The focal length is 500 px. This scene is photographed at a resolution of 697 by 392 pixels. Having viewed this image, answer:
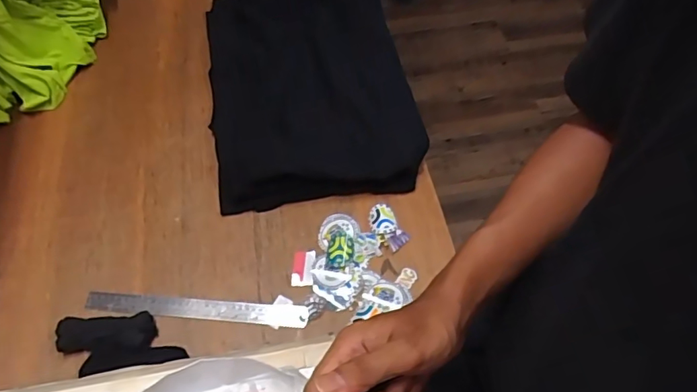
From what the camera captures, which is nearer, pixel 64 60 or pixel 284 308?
pixel 284 308

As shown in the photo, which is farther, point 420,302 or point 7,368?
point 7,368

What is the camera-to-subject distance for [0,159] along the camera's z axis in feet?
2.876

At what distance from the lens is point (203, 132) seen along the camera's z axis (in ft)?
2.897

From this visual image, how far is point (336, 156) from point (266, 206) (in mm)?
140

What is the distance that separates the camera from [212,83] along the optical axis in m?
0.926

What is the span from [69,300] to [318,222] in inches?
15.27

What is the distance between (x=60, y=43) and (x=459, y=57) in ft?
5.001

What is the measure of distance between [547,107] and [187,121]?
150.6cm

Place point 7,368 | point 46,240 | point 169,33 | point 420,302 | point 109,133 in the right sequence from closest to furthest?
point 420,302 < point 7,368 < point 46,240 < point 109,133 < point 169,33

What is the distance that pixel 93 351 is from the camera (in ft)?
2.198

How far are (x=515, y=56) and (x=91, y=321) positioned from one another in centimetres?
189.5

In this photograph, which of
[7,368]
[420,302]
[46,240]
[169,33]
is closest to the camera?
[420,302]

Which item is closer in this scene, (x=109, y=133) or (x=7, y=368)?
(x=7, y=368)

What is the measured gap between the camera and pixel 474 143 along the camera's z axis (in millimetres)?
1842

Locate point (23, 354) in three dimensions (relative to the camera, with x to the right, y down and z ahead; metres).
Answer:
(-0.452, 0.220, 0.696)

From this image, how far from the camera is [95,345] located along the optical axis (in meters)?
0.676

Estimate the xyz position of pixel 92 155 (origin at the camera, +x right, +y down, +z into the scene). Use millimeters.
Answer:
(-440, -69, 864)

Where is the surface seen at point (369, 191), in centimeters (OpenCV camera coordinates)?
(3.5, -0.7, 82.5)

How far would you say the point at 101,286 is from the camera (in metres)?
0.753

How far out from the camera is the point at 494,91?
1988 mm

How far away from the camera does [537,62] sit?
2081mm

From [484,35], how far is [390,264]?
1.671 metres
